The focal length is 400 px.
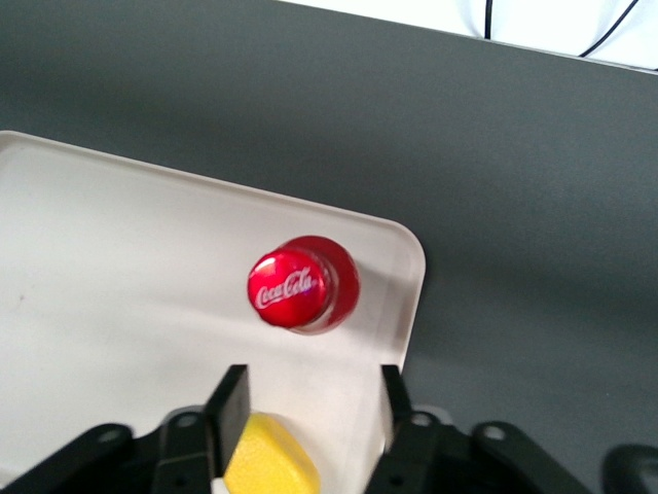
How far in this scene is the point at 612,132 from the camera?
326 millimetres

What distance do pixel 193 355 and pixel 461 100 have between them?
11.91 inches

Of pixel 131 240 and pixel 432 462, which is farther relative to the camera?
pixel 131 240

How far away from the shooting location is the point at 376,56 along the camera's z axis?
335 mm

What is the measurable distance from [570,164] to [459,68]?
122 mm

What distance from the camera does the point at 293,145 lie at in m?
0.329

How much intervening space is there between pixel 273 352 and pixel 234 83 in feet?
0.741

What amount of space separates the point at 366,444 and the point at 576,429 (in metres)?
0.163

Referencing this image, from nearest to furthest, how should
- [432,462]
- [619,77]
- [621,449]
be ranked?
[432,462], [621,449], [619,77]

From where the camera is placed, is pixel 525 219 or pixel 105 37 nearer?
pixel 525 219

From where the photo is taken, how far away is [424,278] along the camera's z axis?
31.7 centimetres

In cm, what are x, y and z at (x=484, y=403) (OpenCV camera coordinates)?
(11.8, 12.2, 30.7)

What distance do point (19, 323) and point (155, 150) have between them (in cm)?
17.9

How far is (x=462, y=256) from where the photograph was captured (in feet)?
1.043

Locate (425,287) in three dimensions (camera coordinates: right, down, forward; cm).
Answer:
(7.3, 3.2, 31.6)

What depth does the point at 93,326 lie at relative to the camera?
0.318m

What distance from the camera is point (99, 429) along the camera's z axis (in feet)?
0.329

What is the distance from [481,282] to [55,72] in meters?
0.401

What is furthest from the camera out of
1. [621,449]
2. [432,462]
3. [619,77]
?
[619,77]

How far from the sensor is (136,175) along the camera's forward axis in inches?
12.95

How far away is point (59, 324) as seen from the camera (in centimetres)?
31.8

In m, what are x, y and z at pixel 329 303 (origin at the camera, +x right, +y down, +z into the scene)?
(-0.002, 0.021, 0.148)

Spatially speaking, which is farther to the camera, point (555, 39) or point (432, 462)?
point (555, 39)
